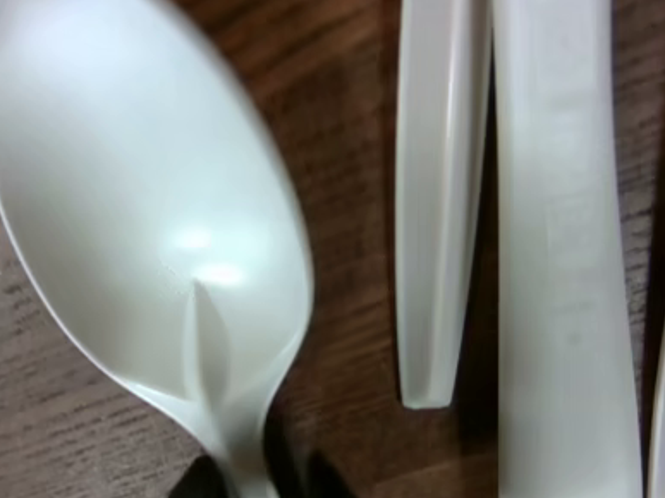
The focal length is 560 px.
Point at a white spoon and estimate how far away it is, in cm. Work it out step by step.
Location: (141, 188)
Endpoints: (61, 325), (298, 207)
Apparent span = √((298 - 61)² + (325 - 207)²) = 265 px
True span ≈ 4.0 cm
Distance from the camera = focal length · true span / apparent span = 560 · 4.0 / 265 = 8.5 cm
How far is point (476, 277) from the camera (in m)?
0.082
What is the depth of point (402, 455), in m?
0.094
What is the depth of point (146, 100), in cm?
7.3
